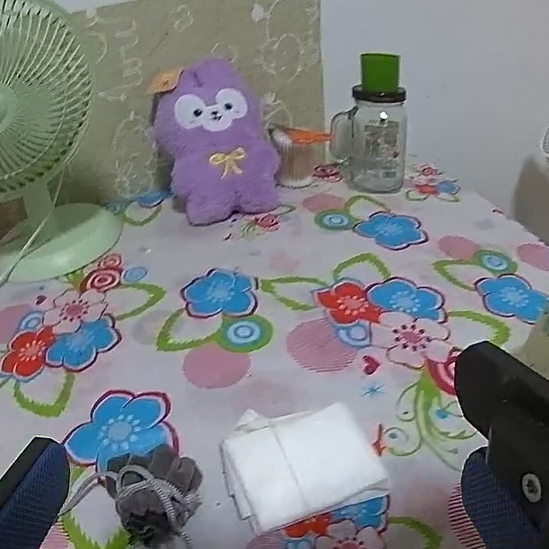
Q: Is the purple plush toy more likely than the folded white cloth at pixel (302,466) to fit entirely within the robot hand?
A: no
B: yes
A: A
Q: Which direction, right or left in the image, do you nudge the purple plush toy to move it nearer the green lid?
A: left
B: right
A: B
Q: In a copy of this image mirrored top-to-bottom, is the green lid to the left or right of the purple plush toy?
A: left
B: right
A: B
